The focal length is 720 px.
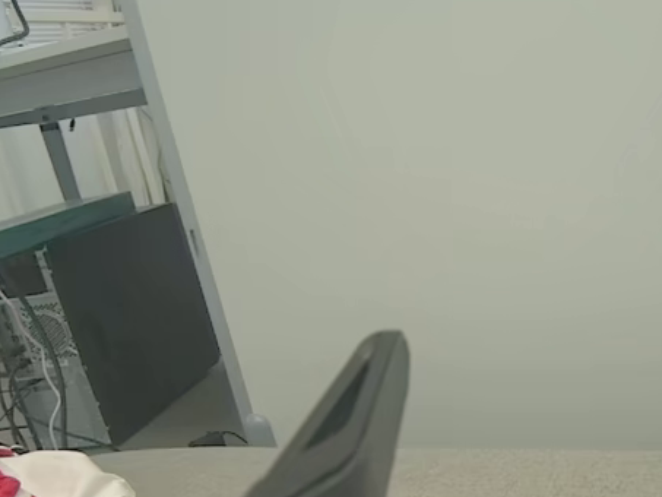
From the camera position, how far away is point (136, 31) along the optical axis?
0.960 meters

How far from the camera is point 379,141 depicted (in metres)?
0.830

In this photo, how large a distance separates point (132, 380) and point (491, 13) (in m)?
1.408

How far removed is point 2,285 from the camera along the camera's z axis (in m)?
1.739

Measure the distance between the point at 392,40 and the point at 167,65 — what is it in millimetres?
305

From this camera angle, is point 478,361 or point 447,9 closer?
point 447,9

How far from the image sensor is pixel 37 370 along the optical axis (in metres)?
1.769

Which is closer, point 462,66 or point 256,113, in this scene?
point 462,66

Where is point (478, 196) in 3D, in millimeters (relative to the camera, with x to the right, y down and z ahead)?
(155, -57, 780)

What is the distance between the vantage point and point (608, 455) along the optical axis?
478 mm

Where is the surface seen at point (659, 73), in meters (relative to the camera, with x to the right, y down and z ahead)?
(0.303, -0.168, 0.640)

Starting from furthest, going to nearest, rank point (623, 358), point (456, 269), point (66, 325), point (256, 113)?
point (66, 325), point (256, 113), point (456, 269), point (623, 358)

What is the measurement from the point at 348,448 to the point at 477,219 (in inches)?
28.31

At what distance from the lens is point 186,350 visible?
2.096 meters

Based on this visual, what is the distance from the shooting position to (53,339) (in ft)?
5.705

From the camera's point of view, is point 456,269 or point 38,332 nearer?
point 456,269

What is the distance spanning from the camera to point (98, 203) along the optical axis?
6.314 feet

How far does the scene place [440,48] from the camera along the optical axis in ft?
2.493

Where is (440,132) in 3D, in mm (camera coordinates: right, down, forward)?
(115, -125, 785)

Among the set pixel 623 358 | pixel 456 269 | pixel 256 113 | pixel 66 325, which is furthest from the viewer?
pixel 66 325

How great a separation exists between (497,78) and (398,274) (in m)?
0.259

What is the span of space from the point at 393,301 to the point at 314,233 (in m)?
0.127

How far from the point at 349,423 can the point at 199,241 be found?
93.5 centimetres
